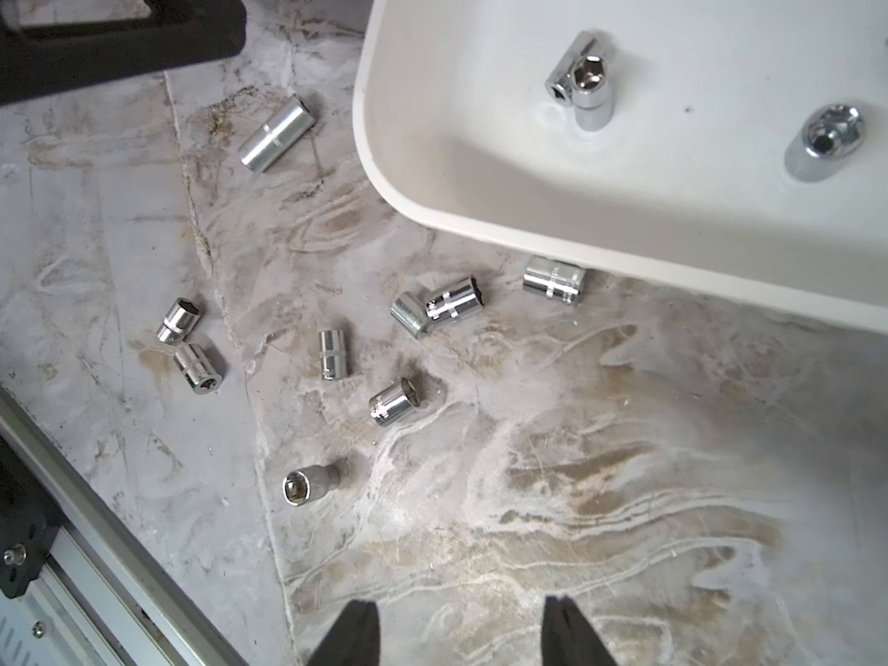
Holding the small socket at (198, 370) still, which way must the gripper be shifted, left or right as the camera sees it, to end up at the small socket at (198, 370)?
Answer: left
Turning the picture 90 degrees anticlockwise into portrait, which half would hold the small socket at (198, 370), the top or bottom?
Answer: bottom
